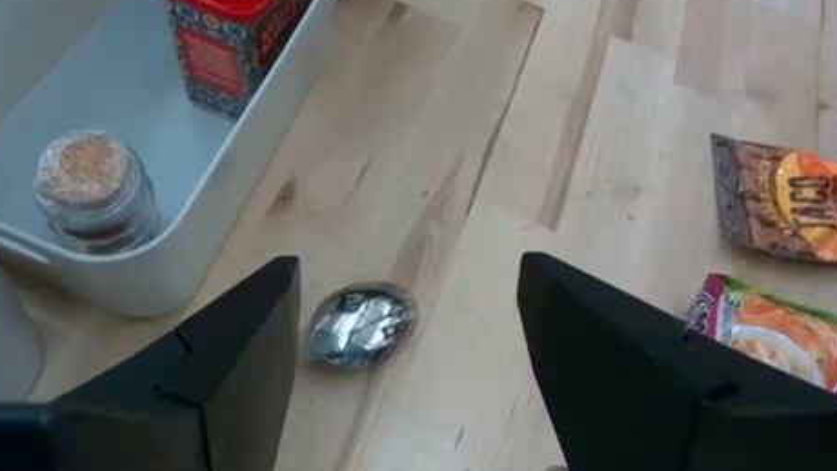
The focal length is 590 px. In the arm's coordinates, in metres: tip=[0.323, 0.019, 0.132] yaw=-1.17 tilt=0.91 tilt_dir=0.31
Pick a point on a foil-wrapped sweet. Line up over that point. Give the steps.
Foil-wrapped sweet: pixel (359, 324)
Spot straight below the gripper: (338, 418)
Error right in the image ≈ 0.007 m
Error up in the image ≈ 0.037 m
Image right, in the arm's axes = (cos(yaw), sin(yaw)) = (cos(-1.17), sin(-1.17)) = (0.390, -0.921)
Image up, in the arm's axes = (-sin(yaw), cos(yaw)) = (0.921, 0.390)
Move = error right × image right + error up × image up = 0.007 × (0.390, -0.921) + 0.037 × (0.921, 0.390) = (0.037, 0.008) m
Goal = tip + move = (0.323, 0.019) + (0.037, 0.008) = (0.360, 0.027) m
Length of the move = √(0.037² + 0.008²) = 0.038 m
Lined up to begin with (within 0.02 m)? 0.038 ≥ 0.02, so no
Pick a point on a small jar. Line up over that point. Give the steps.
Small jar: pixel (93, 188)
Spot straight below the gripper: (338, 418)
Error right in the image ≈ -0.092 m
Error up in the image ≈ 0.062 m
Image right, in the arm's axes = (cos(yaw), sin(yaw)) = (cos(-1.17), sin(-1.17)) = (0.390, -0.921)
Image up, in the arm's axes = (-sin(yaw), cos(yaw)) = (0.921, 0.390)
Move = error right × image right + error up × image up = -0.092 × (0.390, -0.921) + 0.062 × (0.921, 0.390) = (0.021, 0.109) m
Goal = tip + move = (0.323, 0.019) + (0.021, 0.109) = (0.344, 0.128) m
Length of the move = √(0.021² + 0.109²) = 0.111 m
Lined up to begin with (within 0.02 m)? 0.111 ≥ 0.02, so no
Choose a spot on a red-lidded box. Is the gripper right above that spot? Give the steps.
Red-lidded box: pixel (231, 4)
Spot straight below the gripper: (338, 418)
Error right in the image ≈ -0.053 m
Error up in the image ≈ 0.137 m
Image right, in the arm's axes = (cos(yaw), sin(yaw)) = (cos(-1.17), sin(-1.17)) = (0.390, -0.921)
Image up, in the arm's axes = (-sin(yaw), cos(yaw)) = (0.921, 0.390)
Move = error right × image right + error up × image up = -0.053 × (0.390, -0.921) + 0.137 × (0.921, 0.390) = (0.106, 0.102) m
Goal = tip + move = (0.323, 0.019) + (0.106, 0.102) = (0.429, 0.121) m
Length of the move = √(0.106² + 0.102²) = 0.147 m
Lined up (within 0.02 m)? 0.147 ≥ 0.02, so no
